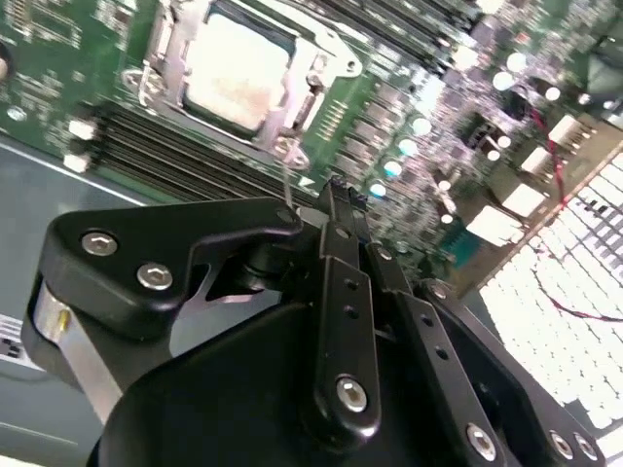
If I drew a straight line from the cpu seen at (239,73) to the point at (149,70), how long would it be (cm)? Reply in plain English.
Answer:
4.5 centimetres or so.
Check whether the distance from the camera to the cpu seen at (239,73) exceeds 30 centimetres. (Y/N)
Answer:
N
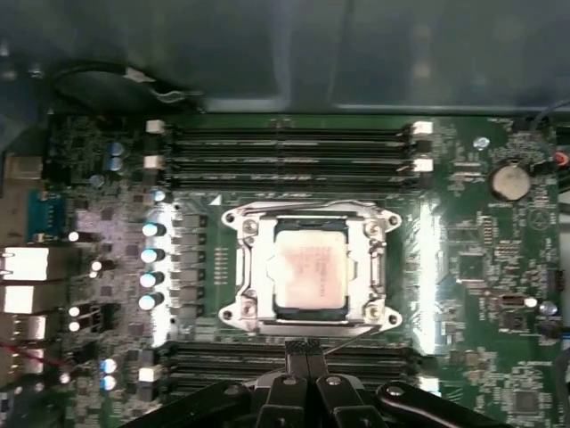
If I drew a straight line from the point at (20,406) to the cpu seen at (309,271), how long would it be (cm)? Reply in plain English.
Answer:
17.1 centimetres or so.
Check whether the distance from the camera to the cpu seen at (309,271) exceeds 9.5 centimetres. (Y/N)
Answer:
Y
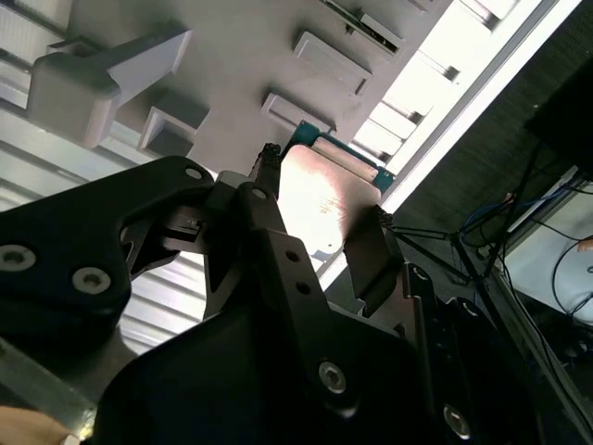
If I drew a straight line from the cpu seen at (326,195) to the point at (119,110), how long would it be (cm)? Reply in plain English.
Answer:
22.3 centimetres or so.
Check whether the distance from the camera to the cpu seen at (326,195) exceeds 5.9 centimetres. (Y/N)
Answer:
Y
